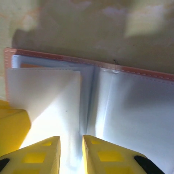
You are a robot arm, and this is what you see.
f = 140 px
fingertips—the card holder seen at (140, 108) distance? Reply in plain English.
Estimated at 4.8 cm.
